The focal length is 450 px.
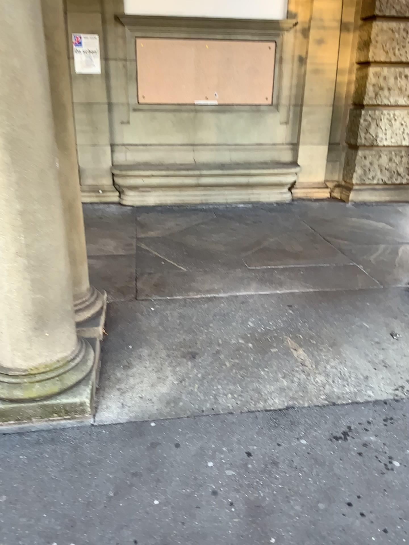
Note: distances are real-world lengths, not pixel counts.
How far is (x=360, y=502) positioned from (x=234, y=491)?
494 mm

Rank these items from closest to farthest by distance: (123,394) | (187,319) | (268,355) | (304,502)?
(304,502) → (123,394) → (268,355) → (187,319)

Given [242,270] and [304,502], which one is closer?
[304,502]

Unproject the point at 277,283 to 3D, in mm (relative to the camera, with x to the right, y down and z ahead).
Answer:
(593, 135, 3650)

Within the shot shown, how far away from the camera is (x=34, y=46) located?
1.73 m

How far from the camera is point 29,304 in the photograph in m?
2.03

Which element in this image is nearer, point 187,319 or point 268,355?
point 268,355

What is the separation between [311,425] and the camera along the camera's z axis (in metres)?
2.16

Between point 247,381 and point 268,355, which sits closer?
point 247,381

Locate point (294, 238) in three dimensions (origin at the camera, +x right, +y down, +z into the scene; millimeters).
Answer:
(959, -298, 4789)

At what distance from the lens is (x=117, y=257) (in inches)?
165

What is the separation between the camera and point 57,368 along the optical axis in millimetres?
2193

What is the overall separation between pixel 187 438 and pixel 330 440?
0.66 metres

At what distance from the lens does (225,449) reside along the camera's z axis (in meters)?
2.03

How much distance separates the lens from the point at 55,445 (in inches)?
80.1

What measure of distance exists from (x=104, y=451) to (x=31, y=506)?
360mm

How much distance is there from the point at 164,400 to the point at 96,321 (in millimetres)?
726

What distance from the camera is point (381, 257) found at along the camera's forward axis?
4.18 meters

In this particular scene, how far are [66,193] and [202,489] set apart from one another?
1.50 meters

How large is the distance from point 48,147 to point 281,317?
1.94 m

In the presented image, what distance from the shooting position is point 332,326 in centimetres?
304

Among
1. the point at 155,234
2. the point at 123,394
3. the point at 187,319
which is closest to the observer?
the point at 123,394

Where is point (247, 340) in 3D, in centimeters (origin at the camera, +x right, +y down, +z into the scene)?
(28, 47, 286)
